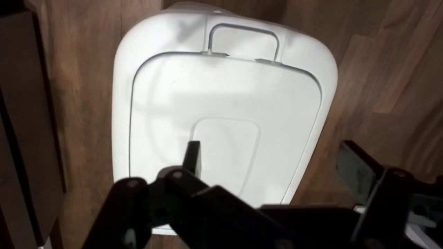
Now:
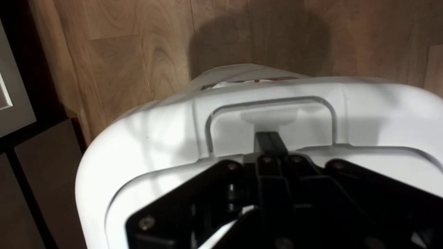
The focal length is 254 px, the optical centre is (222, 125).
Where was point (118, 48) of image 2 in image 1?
out of view
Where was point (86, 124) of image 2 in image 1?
[45, 21]
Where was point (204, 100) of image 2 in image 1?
[213, 17]
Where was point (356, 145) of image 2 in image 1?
[284, 64]
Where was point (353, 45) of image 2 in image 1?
[302, 16]
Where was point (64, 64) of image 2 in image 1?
out of view
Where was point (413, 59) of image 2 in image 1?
[339, 41]
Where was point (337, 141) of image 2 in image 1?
[276, 60]
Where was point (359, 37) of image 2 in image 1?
[308, 12]
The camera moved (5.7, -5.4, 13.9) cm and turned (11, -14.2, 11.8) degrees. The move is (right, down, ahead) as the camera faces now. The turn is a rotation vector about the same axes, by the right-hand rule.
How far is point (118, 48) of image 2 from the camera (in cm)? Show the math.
Match in image 1: out of view, so can't triangulate
Estimated depth ≈ 71.7 cm
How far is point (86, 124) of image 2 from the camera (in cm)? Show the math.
Match in image 1: (45, 21)
Lens distortion: small
With the camera's turn undone = (45, 21) rotated by (-11, 14.2, -11.8) degrees = (122, 109)
Parallax in x = 122 - 86 = 36 px
Pixels from centre = 122 - 222 = -100 px
Depth = (focal length * move right - pixels from centre * move ahead) / parallax = (254 * 5.7 - (-100) * 13.9) / 36 = (1447.8 - (-1390)) / 36 = 2837.8 / 36 = 78.8 cm
